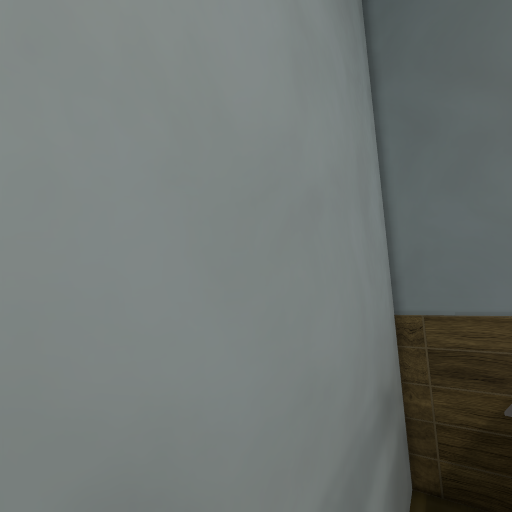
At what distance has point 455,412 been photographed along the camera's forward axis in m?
1.003

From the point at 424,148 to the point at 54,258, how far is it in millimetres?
1224

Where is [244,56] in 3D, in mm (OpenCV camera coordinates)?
(-14, -239, 349)

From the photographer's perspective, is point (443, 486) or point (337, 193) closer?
point (337, 193)

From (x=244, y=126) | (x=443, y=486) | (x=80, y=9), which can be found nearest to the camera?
(x=80, y=9)

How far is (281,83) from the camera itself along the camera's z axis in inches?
17.05

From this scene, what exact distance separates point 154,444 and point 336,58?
34.10 inches

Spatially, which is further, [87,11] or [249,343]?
[249,343]

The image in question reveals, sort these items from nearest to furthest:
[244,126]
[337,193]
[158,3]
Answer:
[158,3] < [244,126] < [337,193]

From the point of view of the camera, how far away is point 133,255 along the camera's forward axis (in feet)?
0.650

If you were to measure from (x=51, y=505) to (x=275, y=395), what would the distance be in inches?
9.00

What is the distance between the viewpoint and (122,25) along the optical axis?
20.8cm

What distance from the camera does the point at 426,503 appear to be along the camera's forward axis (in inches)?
39.70

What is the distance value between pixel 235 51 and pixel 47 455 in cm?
39.1

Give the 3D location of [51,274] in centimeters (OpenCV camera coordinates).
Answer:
(-10.9, 1.0, 15.6)

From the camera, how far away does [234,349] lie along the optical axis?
280mm

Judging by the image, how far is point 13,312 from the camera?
140mm

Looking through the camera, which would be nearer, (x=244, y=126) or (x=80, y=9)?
(x=80, y=9)

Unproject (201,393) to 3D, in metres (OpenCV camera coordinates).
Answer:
(-0.044, 0.112, 0.238)

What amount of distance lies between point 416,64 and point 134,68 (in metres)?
1.242

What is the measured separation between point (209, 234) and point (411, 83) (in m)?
1.205

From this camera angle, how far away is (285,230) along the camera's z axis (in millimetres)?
397

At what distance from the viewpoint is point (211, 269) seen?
10.36 inches
